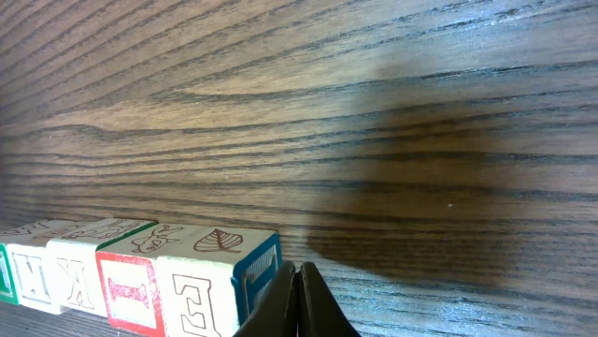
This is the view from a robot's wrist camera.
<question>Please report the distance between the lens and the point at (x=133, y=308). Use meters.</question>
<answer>Approximately 0.105 metres</answer>
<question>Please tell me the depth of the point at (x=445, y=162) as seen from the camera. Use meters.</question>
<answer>Approximately 0.087 metres</answer>
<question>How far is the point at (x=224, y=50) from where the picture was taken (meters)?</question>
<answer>Approximately 0.108 metres</answer>
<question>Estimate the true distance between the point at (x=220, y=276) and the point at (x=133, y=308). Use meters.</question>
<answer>Approximately 0.043 metres</answer>
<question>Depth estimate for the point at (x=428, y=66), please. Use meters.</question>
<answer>Approximately 0.084 metres</answer>
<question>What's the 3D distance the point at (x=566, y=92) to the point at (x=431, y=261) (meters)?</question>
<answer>Approximately 0.057 metres</answer>
